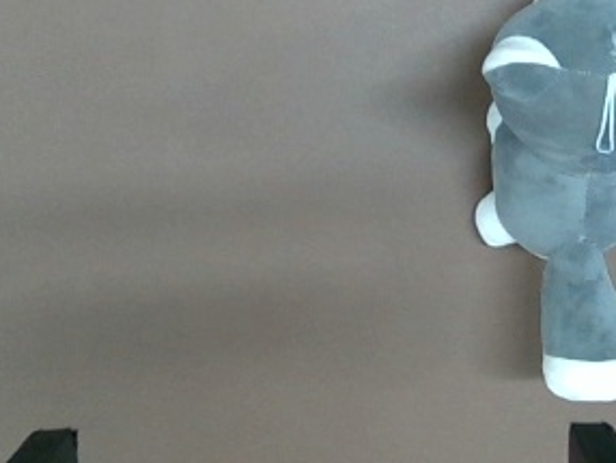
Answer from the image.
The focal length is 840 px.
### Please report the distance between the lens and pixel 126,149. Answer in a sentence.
From the viewpoint of this photo, pixel 126,149 is 62.0 centimetres away.

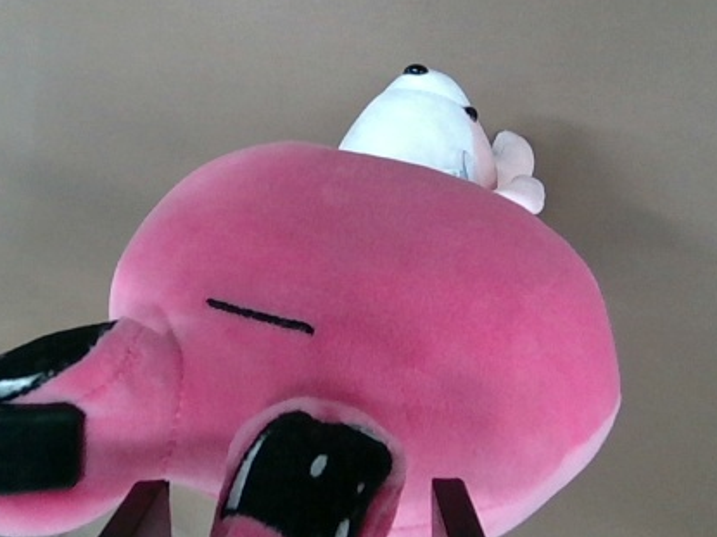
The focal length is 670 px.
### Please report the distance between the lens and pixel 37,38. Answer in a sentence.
From the viewpoint of this photo, pixel 37,38 is 74.2 centimetres away.

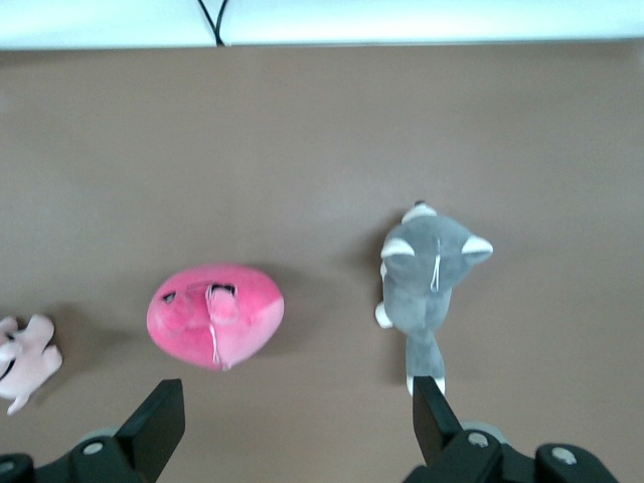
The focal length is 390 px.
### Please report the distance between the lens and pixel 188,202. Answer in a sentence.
From the viewpoint of this photo, pixel 188,202 is 63.2 centimetres away.

